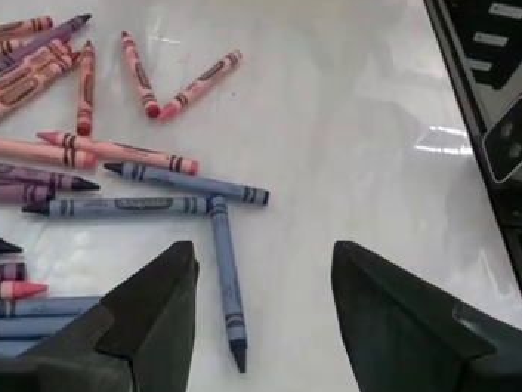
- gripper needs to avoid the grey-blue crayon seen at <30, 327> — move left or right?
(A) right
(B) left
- A
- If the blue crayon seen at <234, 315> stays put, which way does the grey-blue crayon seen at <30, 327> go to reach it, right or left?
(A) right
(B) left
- A
